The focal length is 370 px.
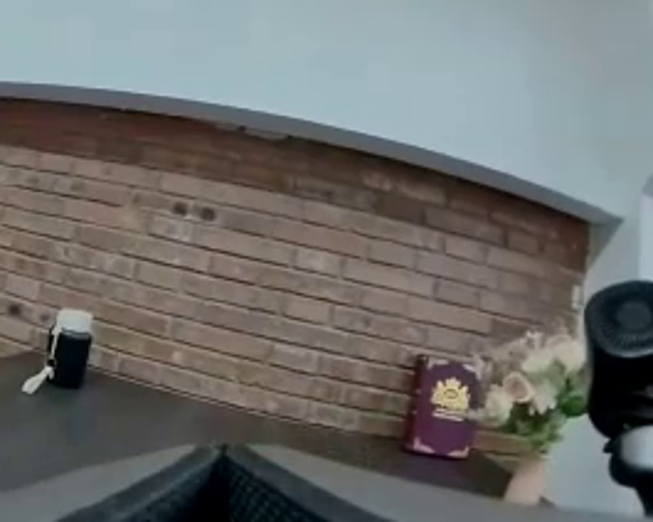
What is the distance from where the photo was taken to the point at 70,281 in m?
0.770

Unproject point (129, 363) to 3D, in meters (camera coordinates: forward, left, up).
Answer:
(0.783, 0.459, -0.253)

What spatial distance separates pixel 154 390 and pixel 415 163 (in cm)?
81.8

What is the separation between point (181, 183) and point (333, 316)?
19.48 inches

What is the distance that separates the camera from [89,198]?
79.9 centimetres

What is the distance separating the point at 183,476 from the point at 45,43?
3.552ft

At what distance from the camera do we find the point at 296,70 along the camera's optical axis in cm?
79.4

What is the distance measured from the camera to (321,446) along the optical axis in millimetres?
736

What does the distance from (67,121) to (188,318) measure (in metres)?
0.640

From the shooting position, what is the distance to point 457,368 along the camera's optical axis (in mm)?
889

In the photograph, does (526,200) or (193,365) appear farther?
(526,200)

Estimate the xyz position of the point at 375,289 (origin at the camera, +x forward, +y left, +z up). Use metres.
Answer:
(0.921, -0.120, -0.068)

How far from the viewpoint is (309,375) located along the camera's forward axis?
869mm

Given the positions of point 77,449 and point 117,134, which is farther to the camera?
point 117,134

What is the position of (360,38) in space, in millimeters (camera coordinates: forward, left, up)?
(832, -105, 527)

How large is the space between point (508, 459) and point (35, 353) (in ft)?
4.147

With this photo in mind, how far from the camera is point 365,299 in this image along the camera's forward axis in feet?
2.998

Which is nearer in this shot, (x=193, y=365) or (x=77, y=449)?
(x=77, y=449)

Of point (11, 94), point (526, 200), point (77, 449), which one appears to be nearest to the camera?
point (77, 449)

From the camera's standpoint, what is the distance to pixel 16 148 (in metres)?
0.762

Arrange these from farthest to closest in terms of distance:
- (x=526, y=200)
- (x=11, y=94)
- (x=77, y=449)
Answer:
1. (x=526, y=200)
2. (x=11, y=94)
3. (x=77, y=449)

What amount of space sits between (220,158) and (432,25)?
25.09 inches

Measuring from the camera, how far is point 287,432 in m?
0.764
